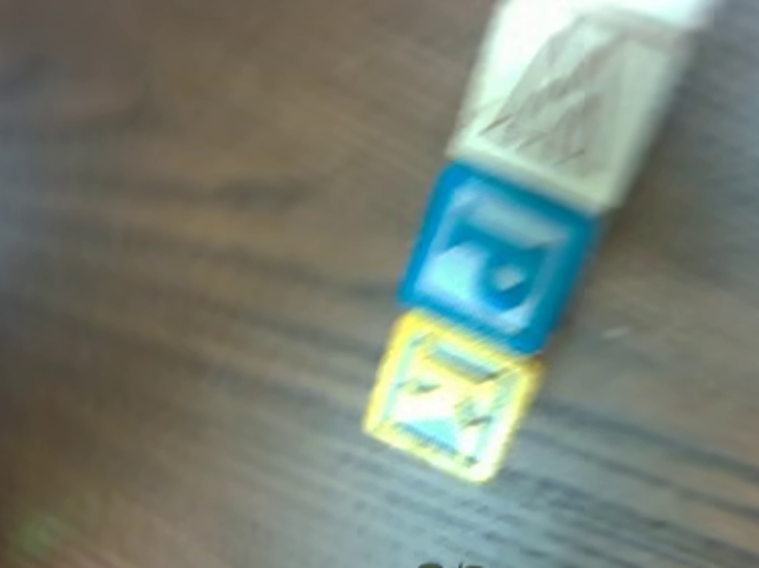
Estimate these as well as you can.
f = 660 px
The estimated depth of the whitish block at 583,59 from the camera is 4 inches.
The distance from the camera to the yellow block at 457,384 comes out to 5 inches.
Looking through the camera, the blue block at 506,242 is about 5 inches away.
